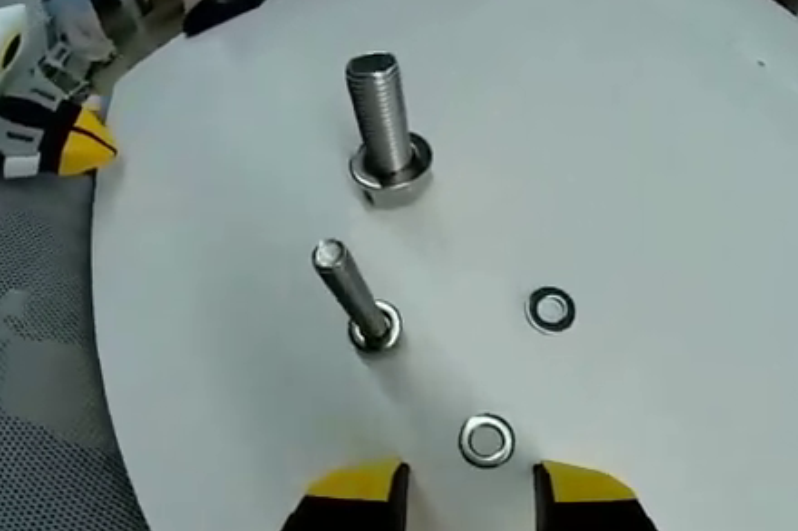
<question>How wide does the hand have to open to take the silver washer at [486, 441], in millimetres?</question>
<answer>Roughly 20 millimetres.</answer>
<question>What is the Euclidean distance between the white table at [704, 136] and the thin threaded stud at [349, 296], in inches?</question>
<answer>Looks like 9.2 inches.</answer>
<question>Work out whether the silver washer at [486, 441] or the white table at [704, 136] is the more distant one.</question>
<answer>The white table sits farther back.</answer>
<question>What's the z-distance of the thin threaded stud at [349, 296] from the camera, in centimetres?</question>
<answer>Looks like 10.5 centimetres.</answer>
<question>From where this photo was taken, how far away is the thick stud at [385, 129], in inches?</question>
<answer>It's about 5.3 inches away.</answer>
